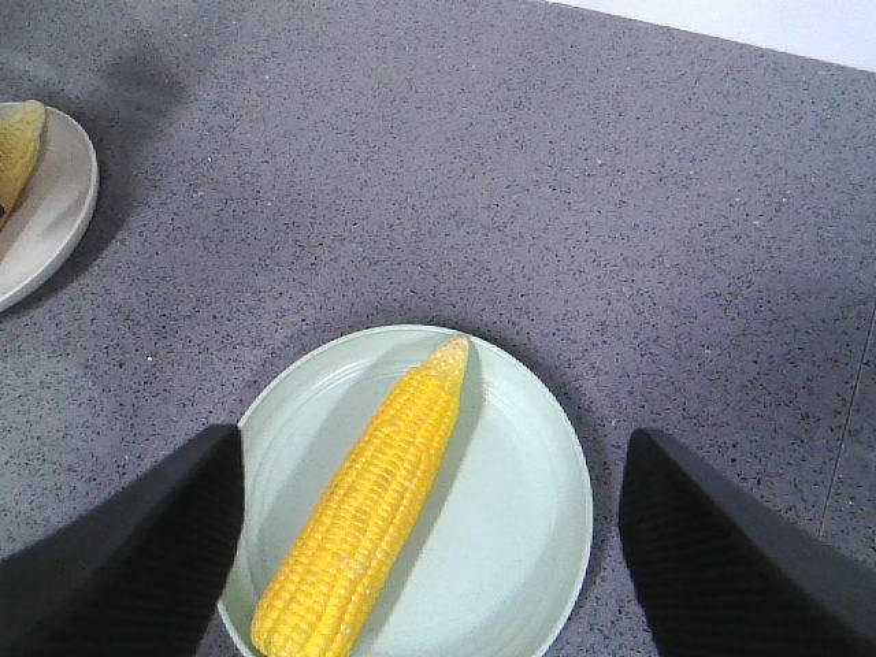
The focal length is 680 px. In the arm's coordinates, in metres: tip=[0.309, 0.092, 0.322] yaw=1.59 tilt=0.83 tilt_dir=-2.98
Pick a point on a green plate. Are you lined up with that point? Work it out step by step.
Green plate: at (487, 571)
Where the gripper would land if it went straight down: (502, 581)
Offset right in the image ≈ -0.007 m
Offset up in the image ≈ 0.005 m
Image right, in the arm's axes = (cos(yaw), sin(yaw)) = (cos(1.59), sin(1.59)) = (-0.019, 1.000)
Image up, in the arm's axes = (-sin(yaw), cos(yaw)) = (-1.000, -0.019)
Move = offset right · image right + offset up · image up = -0.007 · (-0.019, 1.000) + 0.005 · (-1.000, -0.019) = (-0.005, -0.007) m
Goal = tip + move = (0.309, 0.092) + (-0.005, -0.007) = (0.304, 0.085) m
Length of the move = √((-0.005)² + (-0.007)²) = 0.009 m
Lined up (within 0.02 m)? 0.009 < 0.02, so yes
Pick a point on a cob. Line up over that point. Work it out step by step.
Cob: at (315, 608)
Where the gripper would land if it went straight down: (502, 581)
Offset right in the image ≈ -0.081 m
Offset up in the image ≈ -0.014 m
Image right, in the arm's axes = (cos(yaw), sin(yaw)) = (cos(1.59), sin(1.59)) = (-0.019, 1.000)
Image up, in the arm's axes = (-sin(yaw), cos(yaw)) = (-1.000, -0.019)
Move = offset right · image right + offset up · image up = -0.081 · (-0.019, 1.000) + (-0.014) · (-1.000, -0.019) = (0.016, -0.081) m
Goal = tip + move = (0.309, 0.092) + (0.016, -0.081) = (0.325, 0.011) m
Length of the move = √(0.016² + (-0.081)²) = 0.083 m
Lined up before moving (within 0.02 m)? 0.083 ≥ 0.02, so no
